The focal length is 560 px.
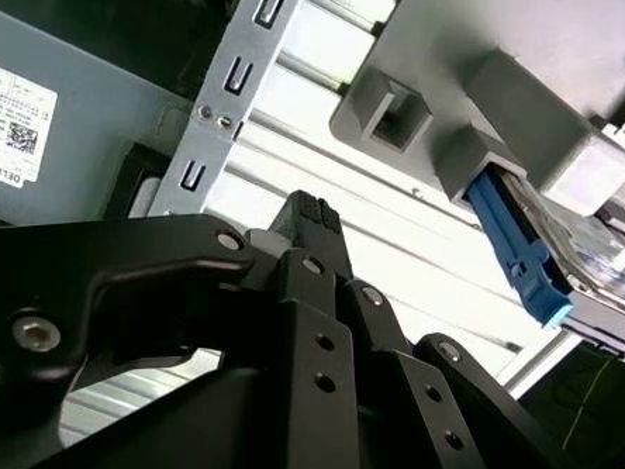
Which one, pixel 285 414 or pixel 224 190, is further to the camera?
pixel 224 190

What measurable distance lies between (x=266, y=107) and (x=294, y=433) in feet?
1.004

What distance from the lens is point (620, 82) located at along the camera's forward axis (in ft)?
1.136

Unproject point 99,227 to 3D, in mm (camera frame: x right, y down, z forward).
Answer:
(-38, -1, 96)

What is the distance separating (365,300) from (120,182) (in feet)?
0.358

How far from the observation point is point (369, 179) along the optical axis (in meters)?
0.385

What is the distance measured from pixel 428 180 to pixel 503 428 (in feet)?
0.942

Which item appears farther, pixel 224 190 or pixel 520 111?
pixel 224 190

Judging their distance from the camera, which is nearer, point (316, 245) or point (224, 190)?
point (316, 245)

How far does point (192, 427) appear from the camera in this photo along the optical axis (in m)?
0.073

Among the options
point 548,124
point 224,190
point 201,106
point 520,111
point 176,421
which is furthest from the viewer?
point 224,190

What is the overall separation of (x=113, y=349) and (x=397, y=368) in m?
0.051

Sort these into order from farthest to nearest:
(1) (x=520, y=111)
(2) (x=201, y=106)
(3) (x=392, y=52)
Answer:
(3) (x=392, y=52)
(1) (x=520, y=111)
(2) (x=201, y=106)

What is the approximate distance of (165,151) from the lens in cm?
19.8

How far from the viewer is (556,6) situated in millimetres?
325

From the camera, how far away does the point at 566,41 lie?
1.098ft

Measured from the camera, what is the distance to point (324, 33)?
1.096 ft

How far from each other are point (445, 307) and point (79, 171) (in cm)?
31.9

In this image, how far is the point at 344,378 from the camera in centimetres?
8.8

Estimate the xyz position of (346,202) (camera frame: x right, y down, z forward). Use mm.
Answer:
(23, -22, 393)

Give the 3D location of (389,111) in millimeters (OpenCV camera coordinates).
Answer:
(45, -73, 341)

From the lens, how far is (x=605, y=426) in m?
1.705

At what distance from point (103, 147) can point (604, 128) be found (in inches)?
11.55
